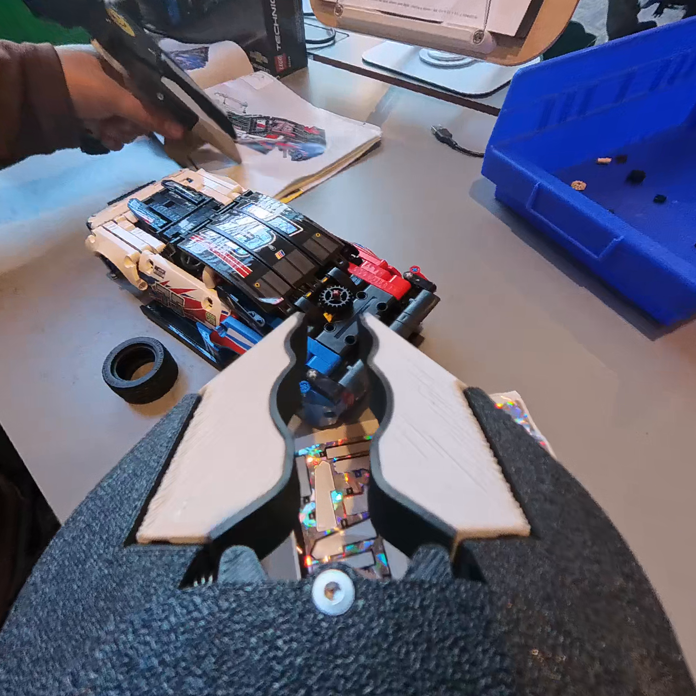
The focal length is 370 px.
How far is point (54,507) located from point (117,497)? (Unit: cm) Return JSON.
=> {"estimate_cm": 21.0}
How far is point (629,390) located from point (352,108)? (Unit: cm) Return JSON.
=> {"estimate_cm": 45.8}
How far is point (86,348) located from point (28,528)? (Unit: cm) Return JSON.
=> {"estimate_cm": 17.4}
